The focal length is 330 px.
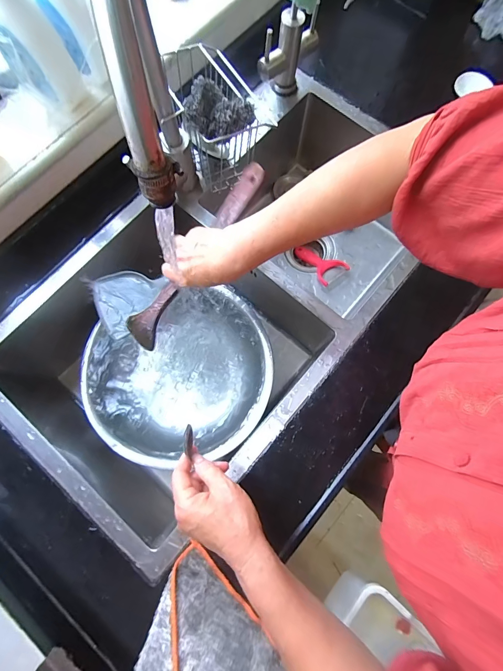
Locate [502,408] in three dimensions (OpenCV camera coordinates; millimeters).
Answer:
(185, 54, 240)

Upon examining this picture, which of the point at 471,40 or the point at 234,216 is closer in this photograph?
the point at 234,216

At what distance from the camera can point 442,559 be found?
240mm

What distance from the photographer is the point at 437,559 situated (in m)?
0.244

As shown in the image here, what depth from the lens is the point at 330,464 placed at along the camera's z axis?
45.3cm

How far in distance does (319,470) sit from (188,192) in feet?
1.599

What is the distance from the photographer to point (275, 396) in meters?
0.662

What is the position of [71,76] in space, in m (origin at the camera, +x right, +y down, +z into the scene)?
(-0.239, -0.344, 0.433)

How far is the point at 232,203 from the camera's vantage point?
1.402 feet

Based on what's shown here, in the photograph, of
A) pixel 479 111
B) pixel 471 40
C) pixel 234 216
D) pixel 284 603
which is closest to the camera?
pixel 479 111

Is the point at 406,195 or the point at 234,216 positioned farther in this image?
the point at 234,216

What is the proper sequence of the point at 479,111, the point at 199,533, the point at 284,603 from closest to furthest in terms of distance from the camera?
1. the point at 479,111
2. the point at 284,603
3. the point at 199,533

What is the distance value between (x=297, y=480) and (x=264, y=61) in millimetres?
649

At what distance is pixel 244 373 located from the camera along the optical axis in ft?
1.927

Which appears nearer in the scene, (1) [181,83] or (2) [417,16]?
(1) [181,83]

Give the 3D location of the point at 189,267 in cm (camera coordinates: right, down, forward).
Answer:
(-7.8, -8.5, 41.0)

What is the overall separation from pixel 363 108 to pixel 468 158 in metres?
0.443

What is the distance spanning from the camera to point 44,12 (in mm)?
390

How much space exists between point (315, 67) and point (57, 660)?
95.6cm

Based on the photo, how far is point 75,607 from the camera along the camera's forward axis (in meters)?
0.417

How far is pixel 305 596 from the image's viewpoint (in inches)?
12.46

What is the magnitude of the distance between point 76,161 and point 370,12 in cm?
66.7

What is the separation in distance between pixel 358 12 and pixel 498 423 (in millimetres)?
846
